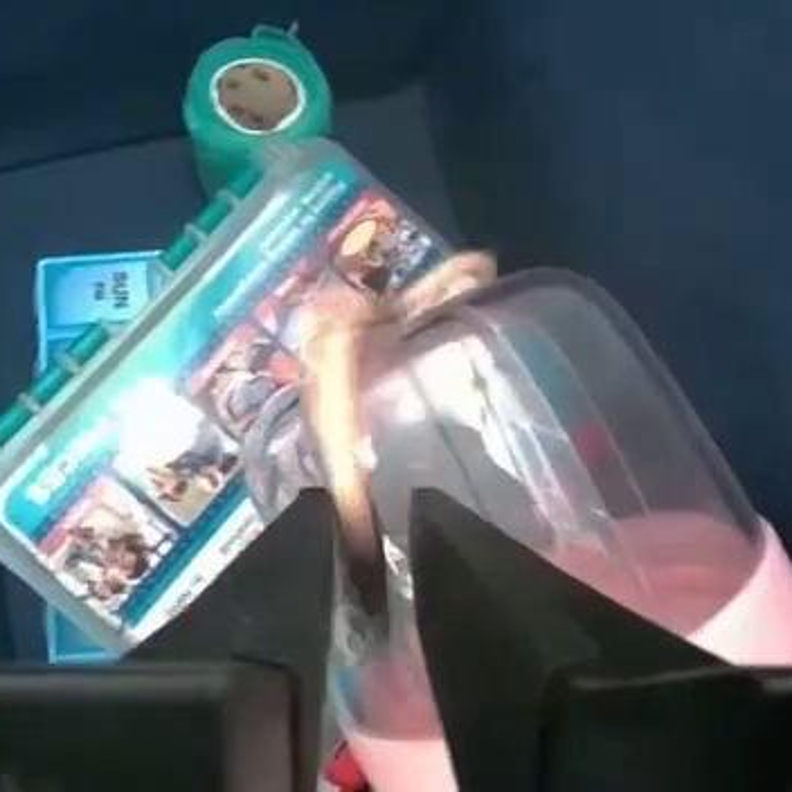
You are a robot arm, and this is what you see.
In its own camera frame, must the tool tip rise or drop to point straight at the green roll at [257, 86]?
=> up
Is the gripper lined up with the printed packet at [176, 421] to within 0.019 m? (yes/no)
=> no
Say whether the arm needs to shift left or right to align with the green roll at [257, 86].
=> left
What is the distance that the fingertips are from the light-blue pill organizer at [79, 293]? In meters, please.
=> about 0.166 m
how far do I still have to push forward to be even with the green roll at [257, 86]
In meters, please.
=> about 0.155 m
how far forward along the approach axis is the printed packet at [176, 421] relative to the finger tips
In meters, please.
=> about 0.075 m
